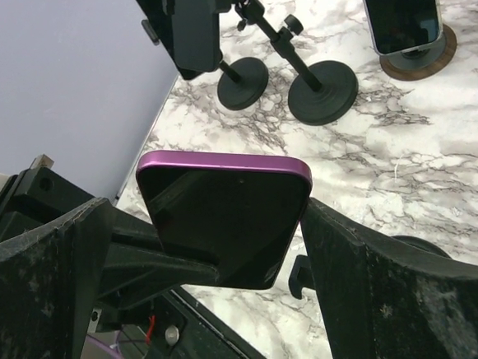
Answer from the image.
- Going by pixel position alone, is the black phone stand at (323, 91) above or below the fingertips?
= above
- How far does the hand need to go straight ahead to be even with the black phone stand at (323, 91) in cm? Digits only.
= 33.0
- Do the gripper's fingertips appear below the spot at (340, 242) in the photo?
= no
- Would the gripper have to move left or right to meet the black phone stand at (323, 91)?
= right
